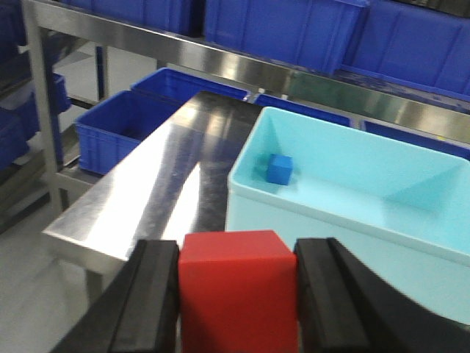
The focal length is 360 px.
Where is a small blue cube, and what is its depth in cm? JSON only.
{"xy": [279, 168], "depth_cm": 55.5}
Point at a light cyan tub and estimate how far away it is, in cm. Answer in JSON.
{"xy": [345, 199], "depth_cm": 57.1}
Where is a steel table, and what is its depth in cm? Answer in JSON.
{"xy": [158, 187], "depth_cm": 52.0}
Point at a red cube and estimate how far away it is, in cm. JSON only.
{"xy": [236, 290], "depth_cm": 10.2}
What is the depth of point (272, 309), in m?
0.105
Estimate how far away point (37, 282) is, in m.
1.215
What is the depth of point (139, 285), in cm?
8.8
